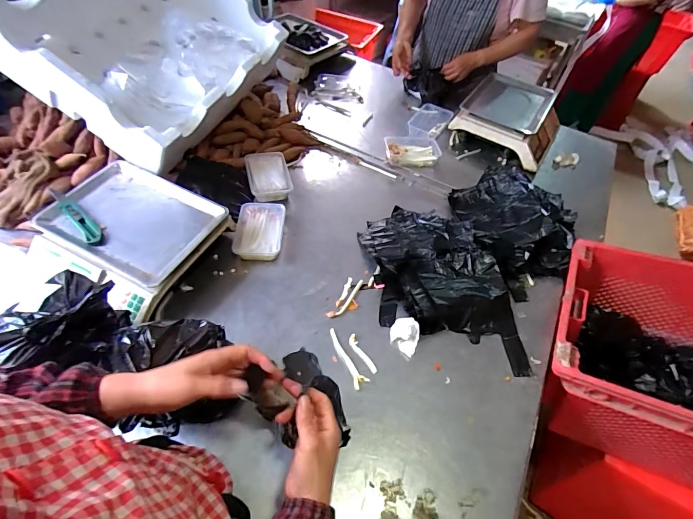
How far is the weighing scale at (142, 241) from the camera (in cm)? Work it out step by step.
Edge pixels: (38, 213), (154, 312)
Physical size ≈ 34.2 cm
Size in the image = sqrt((154 - 38)^2 + (312 - 213)^2) = 153 px
Focal length ≈ 370 px
Depth = focal length * physical size / size in the image = 370 * 34.2 / 153 = 82.7 cm
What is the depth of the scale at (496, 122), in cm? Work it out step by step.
Edge pixels: (468, 95), (553, 140)
Physical size ≈ 32.3 cm
Size in the image = sqrt((553 - 468)^2 + (140 - 95)^2) = 96 px
Depth = focal length * physical size / size in the image = 370 * 32.3 / 96 = 124.5 cm
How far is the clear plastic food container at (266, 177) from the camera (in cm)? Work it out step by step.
Edge pixels: (269, 152), (269, 202)
Physical size ≈ 14.1 cm
Size in the image = 202 - 152 = 50 px
Depth = focal length * physical size / size in the image = 370 * 14.1 / 50 = 104.3 cm
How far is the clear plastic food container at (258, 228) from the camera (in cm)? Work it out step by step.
Edge pixels: (258, 202), (258, 261)
Physical size ≈ 14.5 cm
Size in the image = 261 - 202 = 59 px
Depth = focal length * physical size / size in the image = 370 * 14.5 / 59 = 90.9 cm
